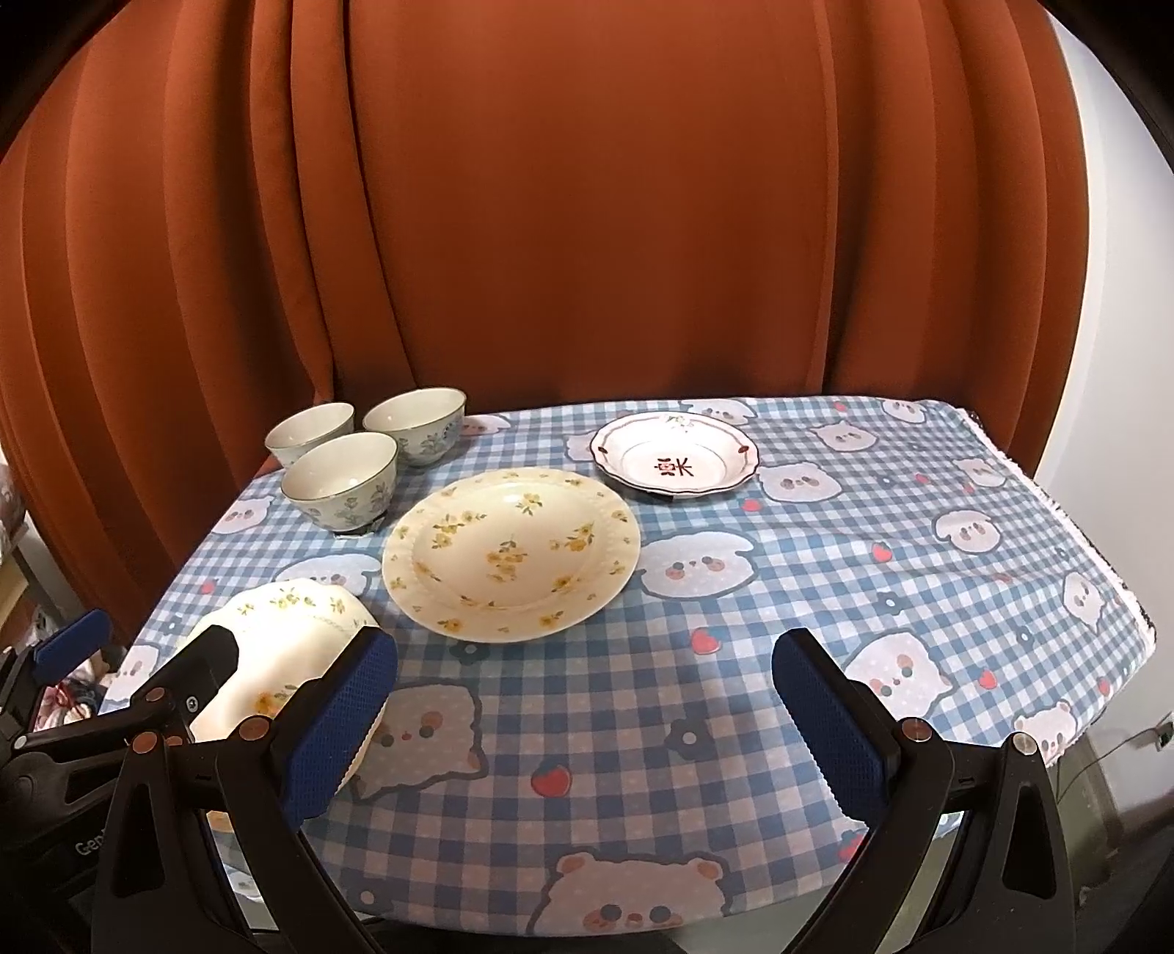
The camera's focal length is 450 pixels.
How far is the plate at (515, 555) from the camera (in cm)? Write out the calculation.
Actual size ≈ 19.9 cm
Edge pixels: (383, 573), (640, 537)
Size in the image = √((640 - 383)² + (573 - 537)²) = 260 px
Distance = focal length × actual size / size in the image = 450 × 19.9 / 260 = 34.4 cm
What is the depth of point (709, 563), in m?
0.361
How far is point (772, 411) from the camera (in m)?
0.592
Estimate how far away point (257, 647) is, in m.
0.276
